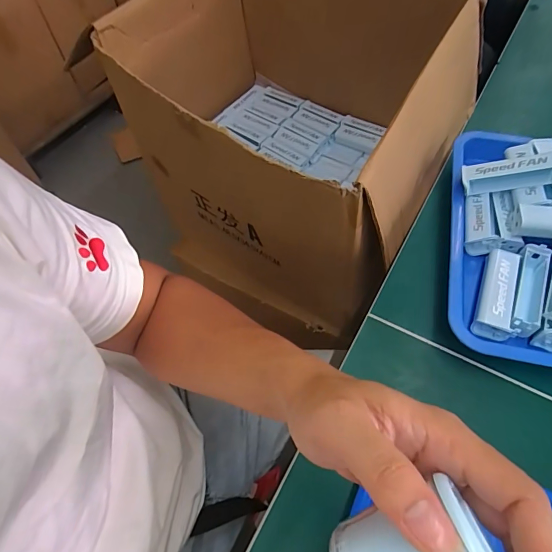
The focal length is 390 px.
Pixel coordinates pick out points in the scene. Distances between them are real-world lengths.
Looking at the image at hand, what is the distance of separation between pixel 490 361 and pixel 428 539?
30.5 cm

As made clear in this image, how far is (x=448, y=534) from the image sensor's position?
0.131m

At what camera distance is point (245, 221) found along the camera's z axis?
60.7 cm

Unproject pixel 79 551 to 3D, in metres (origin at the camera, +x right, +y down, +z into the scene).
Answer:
(-0.124, 0.175, 0.251)

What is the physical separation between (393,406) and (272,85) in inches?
34.92

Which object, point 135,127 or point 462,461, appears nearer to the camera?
point 462,461

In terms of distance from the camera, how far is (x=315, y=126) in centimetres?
81.5

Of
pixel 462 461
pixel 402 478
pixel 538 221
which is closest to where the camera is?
pixel 402 478

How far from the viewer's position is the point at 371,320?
0.430 meters

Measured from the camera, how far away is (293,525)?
1.114ft

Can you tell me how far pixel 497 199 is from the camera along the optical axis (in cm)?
46.7

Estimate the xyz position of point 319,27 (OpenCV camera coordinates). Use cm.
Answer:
(9.6, -53.2, 84.7)

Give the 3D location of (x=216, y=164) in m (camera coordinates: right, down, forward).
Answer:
(-0.074, -0.140, 0.503)

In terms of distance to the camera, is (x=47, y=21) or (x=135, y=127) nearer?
(x=135, y=127)

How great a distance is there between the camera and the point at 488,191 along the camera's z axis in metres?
0.464

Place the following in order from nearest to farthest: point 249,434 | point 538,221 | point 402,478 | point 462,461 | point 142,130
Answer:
point 402,478 → point 462,461 → point 538,221 → point 249,434 → point 142,130

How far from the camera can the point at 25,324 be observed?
216mm

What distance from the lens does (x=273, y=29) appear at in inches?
35.93

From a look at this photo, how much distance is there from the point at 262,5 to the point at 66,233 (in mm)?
817

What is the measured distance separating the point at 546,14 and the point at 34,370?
1.097 m

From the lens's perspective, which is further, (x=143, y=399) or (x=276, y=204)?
(x=276, y=204)

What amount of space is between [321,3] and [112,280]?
74.4 cm

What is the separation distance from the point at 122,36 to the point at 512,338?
669 millimetres
